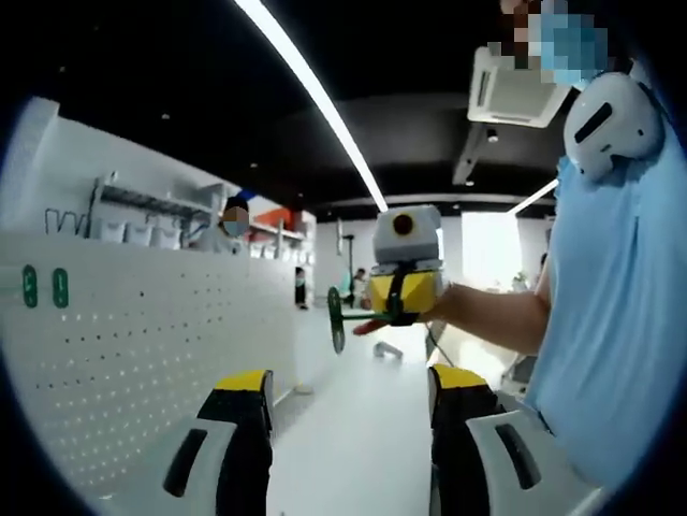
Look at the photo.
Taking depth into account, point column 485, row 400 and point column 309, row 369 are 0.755 m apart.
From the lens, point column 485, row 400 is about 0.065 m away.
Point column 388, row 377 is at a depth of 0.657 m.
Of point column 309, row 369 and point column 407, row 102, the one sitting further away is point column 407, row 102.
